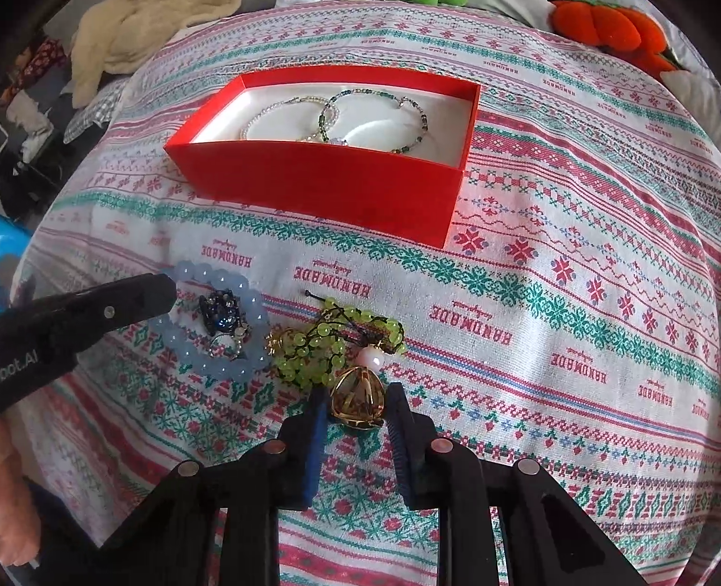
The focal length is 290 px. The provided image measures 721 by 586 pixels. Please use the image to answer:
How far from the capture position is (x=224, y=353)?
0.447 ft

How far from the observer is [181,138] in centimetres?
14.4

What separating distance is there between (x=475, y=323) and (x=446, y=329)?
0.046 ft

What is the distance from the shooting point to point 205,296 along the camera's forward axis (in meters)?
0.15

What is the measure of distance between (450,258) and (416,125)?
0.257ft

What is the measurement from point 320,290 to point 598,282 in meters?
0.16

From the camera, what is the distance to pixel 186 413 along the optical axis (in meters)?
0.12

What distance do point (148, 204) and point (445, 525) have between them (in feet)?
0.90

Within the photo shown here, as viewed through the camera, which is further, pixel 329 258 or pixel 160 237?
pixel 160 237

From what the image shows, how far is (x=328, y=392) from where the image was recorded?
109 mm

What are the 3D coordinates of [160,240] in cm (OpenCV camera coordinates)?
(-14.5, -4.1, 17.1)

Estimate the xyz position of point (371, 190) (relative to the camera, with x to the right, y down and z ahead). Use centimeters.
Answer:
(0.5, -4.7, 12.6)

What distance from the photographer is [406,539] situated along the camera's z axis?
0.09 metres

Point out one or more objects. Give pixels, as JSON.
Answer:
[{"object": "gold ring", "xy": [357, 401]}]

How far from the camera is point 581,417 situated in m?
0.10

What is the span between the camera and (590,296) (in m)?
0.12

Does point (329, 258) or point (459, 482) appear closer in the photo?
point (459, 482)

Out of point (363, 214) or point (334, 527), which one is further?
point (363, 214)
